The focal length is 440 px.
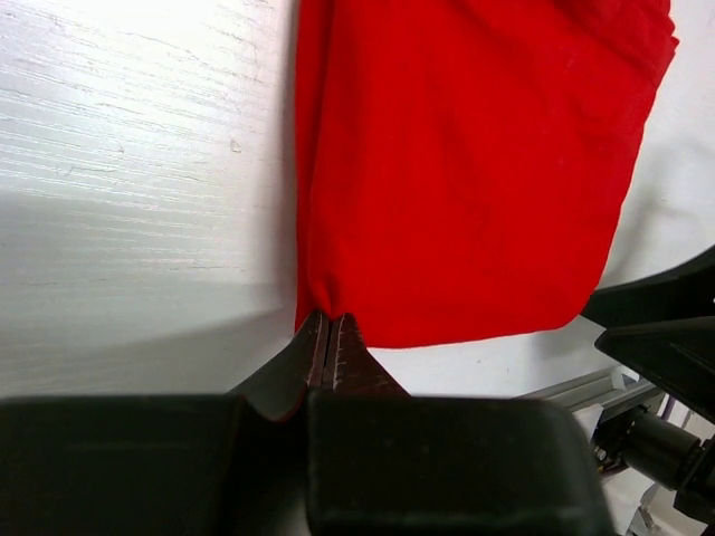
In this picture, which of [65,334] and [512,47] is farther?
[512,47]

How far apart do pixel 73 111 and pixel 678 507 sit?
1.824ft

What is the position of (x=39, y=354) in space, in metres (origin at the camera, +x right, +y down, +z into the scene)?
(-0.085, 0.023, 0.120)

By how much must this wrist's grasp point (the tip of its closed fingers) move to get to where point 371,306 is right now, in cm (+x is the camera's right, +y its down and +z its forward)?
(1.5, -0.3, 3.1)

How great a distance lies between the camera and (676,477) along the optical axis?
16.39 inches

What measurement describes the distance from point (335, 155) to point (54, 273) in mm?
90

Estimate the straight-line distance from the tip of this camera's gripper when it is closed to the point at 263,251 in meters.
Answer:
0.034

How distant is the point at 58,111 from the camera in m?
0.105

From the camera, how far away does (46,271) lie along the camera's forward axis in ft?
0.375

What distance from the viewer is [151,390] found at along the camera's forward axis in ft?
0.468

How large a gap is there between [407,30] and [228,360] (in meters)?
0.130

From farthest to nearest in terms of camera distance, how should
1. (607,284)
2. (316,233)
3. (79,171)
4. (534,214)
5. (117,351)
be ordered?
1. (607,284)
2. (534,214)
3. (316,233)
4. (117,351)
5. (79,171)

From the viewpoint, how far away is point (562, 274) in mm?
262

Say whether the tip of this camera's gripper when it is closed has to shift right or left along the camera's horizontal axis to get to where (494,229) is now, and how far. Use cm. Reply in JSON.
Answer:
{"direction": "right", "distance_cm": 7.6}

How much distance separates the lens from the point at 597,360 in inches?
14.95

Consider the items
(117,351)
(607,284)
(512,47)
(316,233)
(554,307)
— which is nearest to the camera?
(117,351)

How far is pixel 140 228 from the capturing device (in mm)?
125

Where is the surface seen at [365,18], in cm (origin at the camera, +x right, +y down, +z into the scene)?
(0.5, -8.0, 13.7)

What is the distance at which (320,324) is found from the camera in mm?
128

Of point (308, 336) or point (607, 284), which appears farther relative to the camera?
point (607, 284)

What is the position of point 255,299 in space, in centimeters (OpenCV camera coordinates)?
(-3.3, 1.0, 15.5)

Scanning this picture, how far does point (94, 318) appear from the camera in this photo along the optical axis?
12.5 cm

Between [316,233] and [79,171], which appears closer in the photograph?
[79,171]

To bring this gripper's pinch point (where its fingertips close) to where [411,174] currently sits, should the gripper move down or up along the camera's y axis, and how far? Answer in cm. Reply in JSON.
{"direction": "up", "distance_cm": 5.5}

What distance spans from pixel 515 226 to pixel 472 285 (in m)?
0.039

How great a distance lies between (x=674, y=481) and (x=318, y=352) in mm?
484

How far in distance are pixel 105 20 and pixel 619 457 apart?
1.858ft
